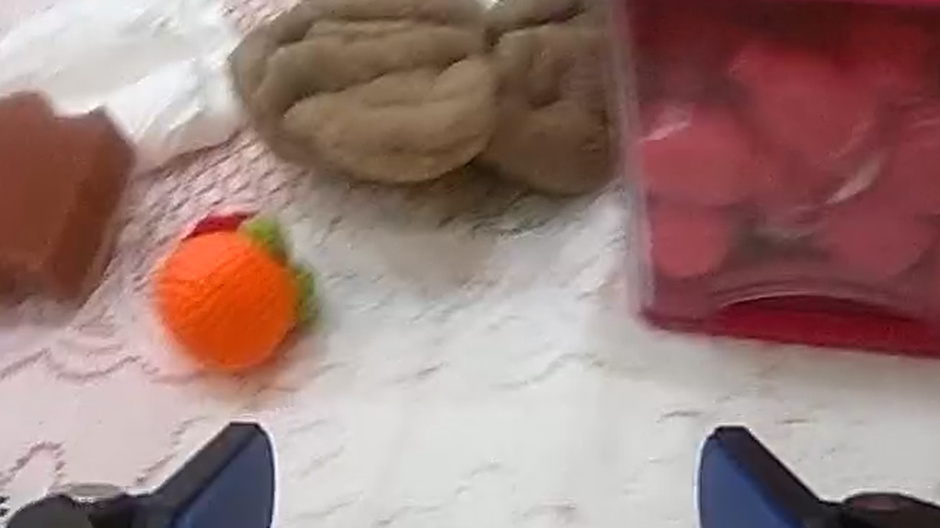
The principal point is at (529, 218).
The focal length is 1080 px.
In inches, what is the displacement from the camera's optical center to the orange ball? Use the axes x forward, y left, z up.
(11.8, 3.1, -1.1)
